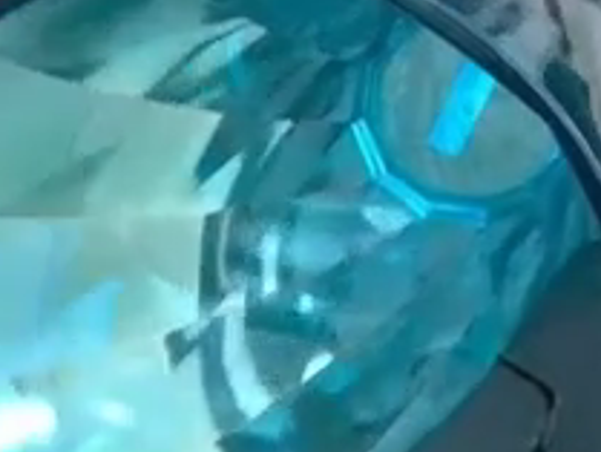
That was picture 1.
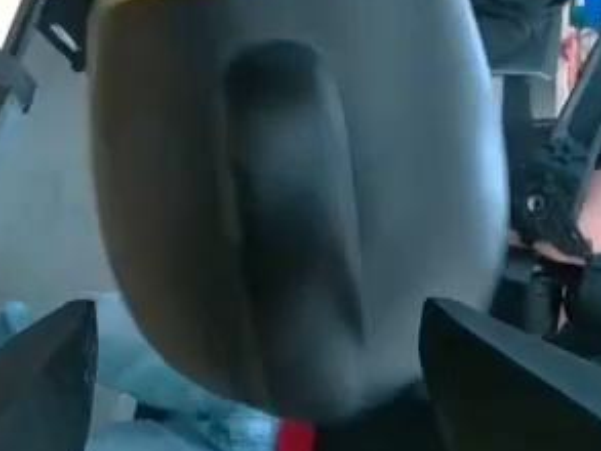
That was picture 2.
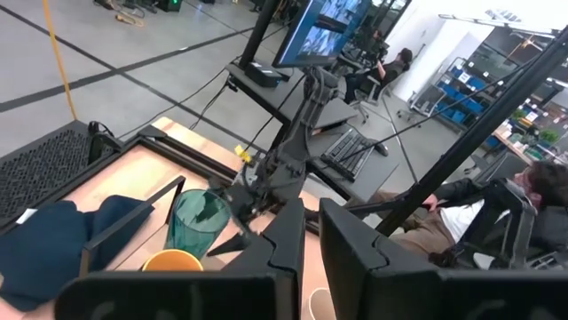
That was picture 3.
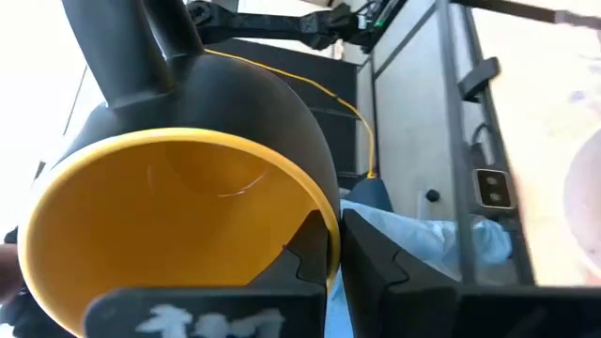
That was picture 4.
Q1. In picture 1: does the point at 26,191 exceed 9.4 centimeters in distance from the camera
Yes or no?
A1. yes

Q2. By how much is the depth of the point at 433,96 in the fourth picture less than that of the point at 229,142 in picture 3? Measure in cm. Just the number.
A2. 100.8

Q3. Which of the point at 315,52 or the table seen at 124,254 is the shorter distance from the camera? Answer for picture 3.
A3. table seen at 124,254

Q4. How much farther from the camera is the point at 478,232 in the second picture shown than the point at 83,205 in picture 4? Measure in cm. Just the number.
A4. 3.7

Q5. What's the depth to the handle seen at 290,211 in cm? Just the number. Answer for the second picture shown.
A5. 12.8

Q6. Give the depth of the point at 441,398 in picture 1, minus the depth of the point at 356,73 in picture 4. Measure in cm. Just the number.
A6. -240.9

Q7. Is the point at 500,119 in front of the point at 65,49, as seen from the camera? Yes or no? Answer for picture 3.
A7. yes

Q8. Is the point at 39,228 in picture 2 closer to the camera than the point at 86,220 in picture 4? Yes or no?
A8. no

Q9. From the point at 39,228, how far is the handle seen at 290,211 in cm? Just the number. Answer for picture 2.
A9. 155.9

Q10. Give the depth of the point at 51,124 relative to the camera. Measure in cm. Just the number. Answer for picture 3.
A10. 184.6

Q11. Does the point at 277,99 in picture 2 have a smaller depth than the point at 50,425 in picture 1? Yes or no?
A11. yes

